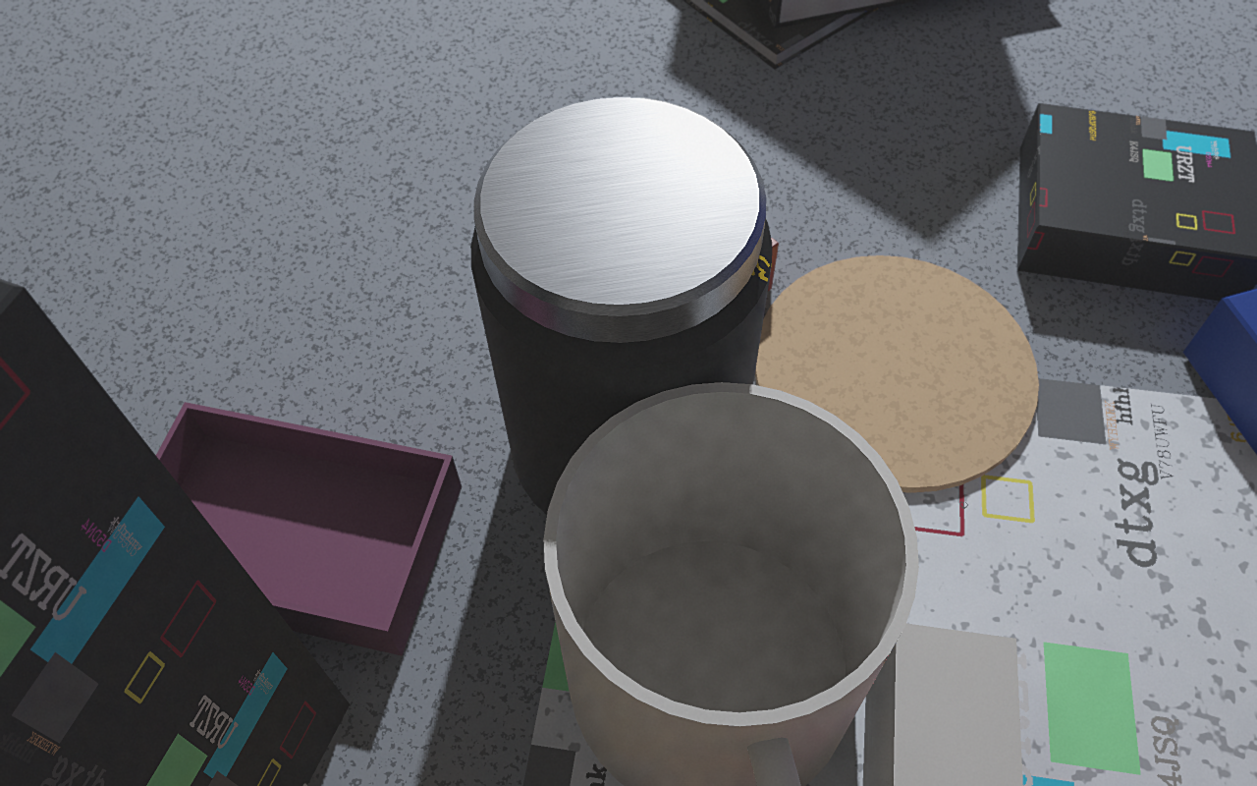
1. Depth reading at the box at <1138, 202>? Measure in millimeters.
412 mm
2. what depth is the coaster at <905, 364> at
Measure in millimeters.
399 mm
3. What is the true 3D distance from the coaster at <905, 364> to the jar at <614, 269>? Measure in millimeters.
173 mm
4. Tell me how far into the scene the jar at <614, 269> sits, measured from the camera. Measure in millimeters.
264 mm
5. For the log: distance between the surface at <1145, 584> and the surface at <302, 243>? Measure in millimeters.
343 mm
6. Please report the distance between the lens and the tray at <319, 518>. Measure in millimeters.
371 mm
